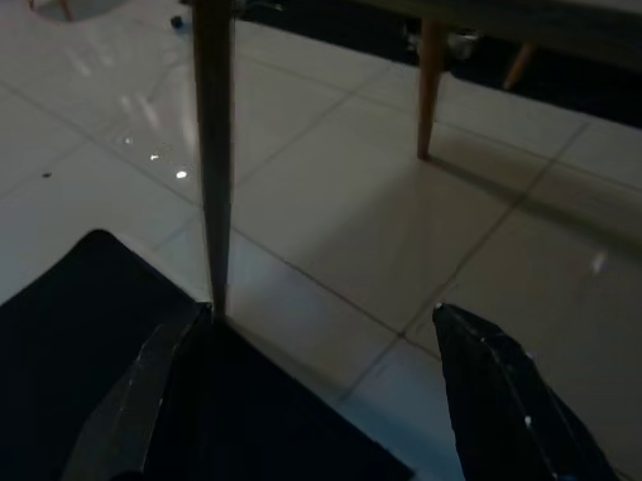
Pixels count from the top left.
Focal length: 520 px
Is pixel (544, 389) farther from the camera than pixel (375, 362)?

No

Is pixel (464, 338) farther from the camera than pixel (372, 414)?

No

Is pixel (210, 92) farther from the camera than pixel (420, 163)?

No

For the log: distance between pixel (209, 17) and pixel (420, 163)? In inches, please.

Around 32.2 in

At what distance from the camera does pixel (209, 17) appear? In inches, please.

Around 19.1 in

